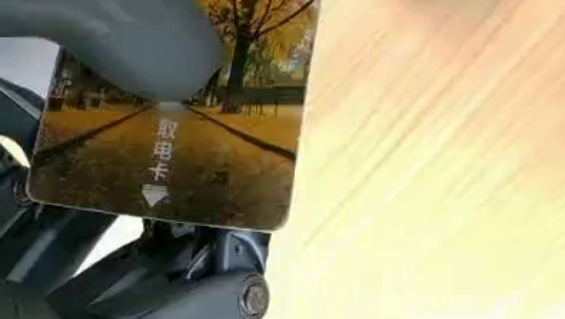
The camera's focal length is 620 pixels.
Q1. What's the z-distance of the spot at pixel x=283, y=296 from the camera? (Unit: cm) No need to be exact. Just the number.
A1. 30

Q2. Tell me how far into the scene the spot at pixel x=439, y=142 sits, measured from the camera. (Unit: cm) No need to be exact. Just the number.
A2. 28

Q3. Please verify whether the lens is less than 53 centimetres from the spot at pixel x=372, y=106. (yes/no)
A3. Yes

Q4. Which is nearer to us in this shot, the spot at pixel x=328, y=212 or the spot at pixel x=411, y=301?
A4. spot at pixel x=328, y=212

